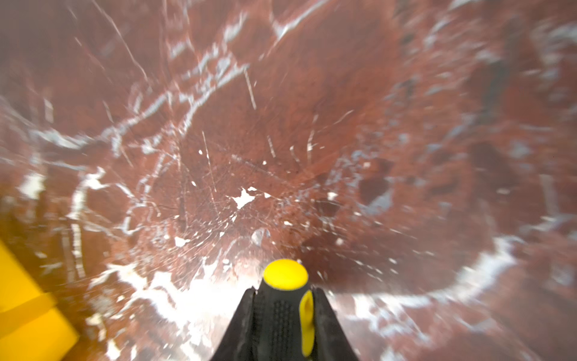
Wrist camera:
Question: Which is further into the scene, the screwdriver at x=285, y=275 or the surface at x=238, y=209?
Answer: surface at x=238, y=209

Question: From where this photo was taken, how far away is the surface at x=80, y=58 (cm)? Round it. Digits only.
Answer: 13

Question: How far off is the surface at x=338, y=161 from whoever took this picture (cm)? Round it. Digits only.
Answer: 11

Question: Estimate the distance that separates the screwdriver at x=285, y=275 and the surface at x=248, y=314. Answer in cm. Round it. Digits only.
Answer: 2

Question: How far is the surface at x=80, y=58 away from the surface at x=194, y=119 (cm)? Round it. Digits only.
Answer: 9

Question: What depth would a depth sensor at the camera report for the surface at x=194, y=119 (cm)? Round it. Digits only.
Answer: 12

